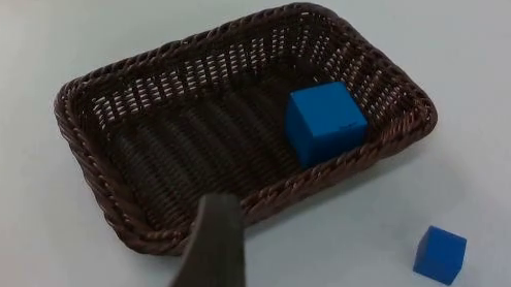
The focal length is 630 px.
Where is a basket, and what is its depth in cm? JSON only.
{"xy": [87, 142], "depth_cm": 50.5}
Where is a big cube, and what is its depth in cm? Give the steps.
Location: (324, 121)
Endpoints: (286, 137), (357, 105)
Apparent span = √((357 − 286)² + (137 − 105)²) = 78 px
Real span ≈ 7.1 cm
Distance from the camera = focal length × real span ÷ apparent span = 630 × 7.1 ÷ 78 = 57.3 cm
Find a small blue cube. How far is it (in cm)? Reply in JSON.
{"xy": [440, 255], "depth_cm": 48.6}
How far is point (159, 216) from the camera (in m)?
0.526
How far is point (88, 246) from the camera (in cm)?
51.4
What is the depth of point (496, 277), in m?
0.504
